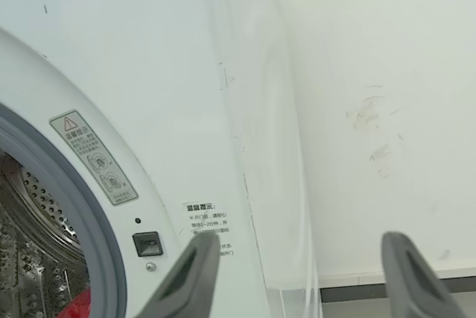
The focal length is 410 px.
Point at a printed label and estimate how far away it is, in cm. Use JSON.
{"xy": [70, 125], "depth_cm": 32.2}
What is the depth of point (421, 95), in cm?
85.4
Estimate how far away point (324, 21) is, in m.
0.82
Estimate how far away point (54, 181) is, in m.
0.34
